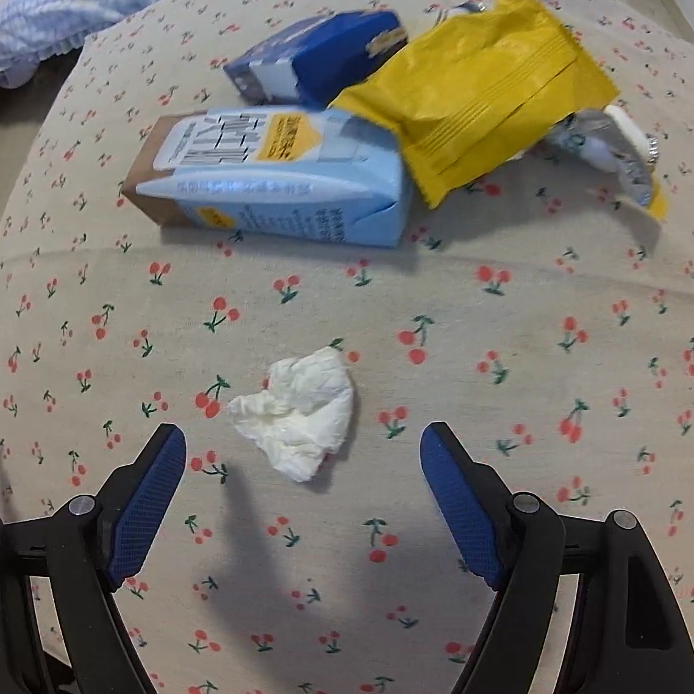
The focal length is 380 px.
What's the distance from my viewpoint to the yellow wrapper at (476, 89)?
Answer:
104 millimetres
More than 20 millimetres wide: is that true of the white tissue? Write 1 for yes and 0 for no.
Answer:
1
Estimate the real-world distance between the yellow wrapper at (476, 89) and the light blue carton at (286, 169).
Answer:
77 millimetres
